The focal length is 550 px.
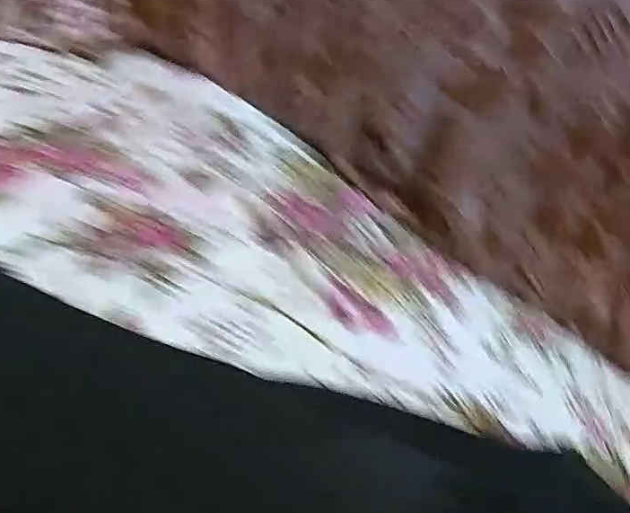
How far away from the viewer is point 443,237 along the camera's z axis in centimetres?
56.8

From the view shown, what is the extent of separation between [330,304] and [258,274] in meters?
0.050

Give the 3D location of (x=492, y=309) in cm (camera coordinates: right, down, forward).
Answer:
(16.0, 4.5, 48.2)

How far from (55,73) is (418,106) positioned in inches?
14.42

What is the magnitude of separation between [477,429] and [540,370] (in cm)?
15.6

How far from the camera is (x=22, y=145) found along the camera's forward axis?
1.139ft

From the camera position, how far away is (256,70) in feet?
1.863

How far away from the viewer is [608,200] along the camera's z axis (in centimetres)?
50.5

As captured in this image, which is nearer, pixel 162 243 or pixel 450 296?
pixel 162 243

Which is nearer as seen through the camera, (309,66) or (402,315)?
(402,315)

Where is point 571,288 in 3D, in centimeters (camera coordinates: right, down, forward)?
(27.9, 2.7, 56.0)

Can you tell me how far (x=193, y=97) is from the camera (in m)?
0.549

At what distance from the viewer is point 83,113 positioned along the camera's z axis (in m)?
0.448

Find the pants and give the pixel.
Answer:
[310, 488]

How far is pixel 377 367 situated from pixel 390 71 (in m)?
0.322

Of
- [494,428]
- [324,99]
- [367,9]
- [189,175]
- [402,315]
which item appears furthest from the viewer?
[324,99]

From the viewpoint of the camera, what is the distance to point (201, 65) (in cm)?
57.9

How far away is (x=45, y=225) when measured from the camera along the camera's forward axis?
288 mm
